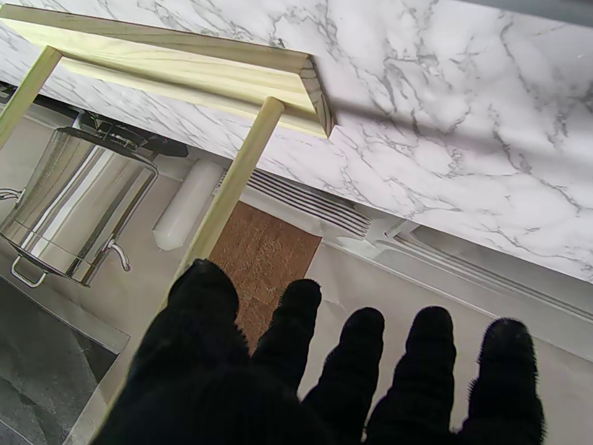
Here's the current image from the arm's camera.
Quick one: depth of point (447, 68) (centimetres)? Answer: around 17.0 centimetres
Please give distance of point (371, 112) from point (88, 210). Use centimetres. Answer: around 57.3 centimetres
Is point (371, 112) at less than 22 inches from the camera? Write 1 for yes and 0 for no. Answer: 1
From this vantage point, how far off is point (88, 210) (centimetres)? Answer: around 62.2 centimetres
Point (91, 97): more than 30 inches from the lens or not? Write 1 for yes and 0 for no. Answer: 0
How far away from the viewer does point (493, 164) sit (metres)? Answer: around 0.231 metres
